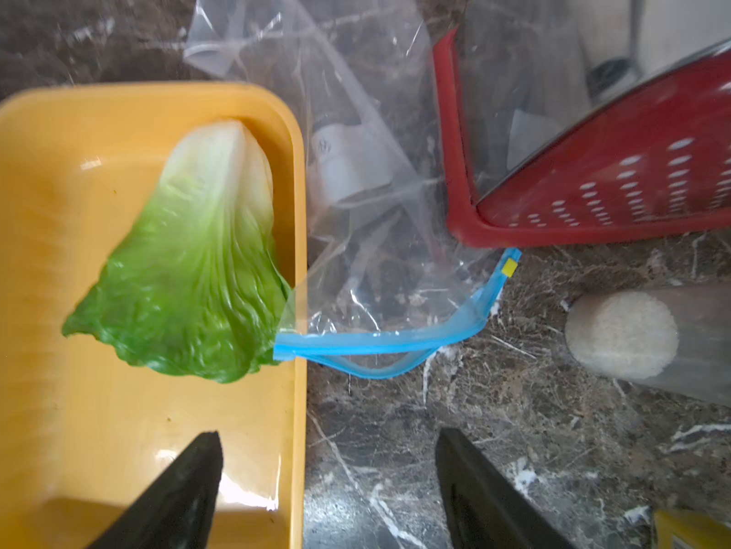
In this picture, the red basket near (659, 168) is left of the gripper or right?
right
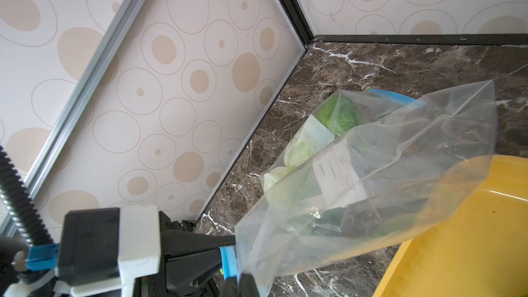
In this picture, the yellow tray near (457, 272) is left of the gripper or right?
right
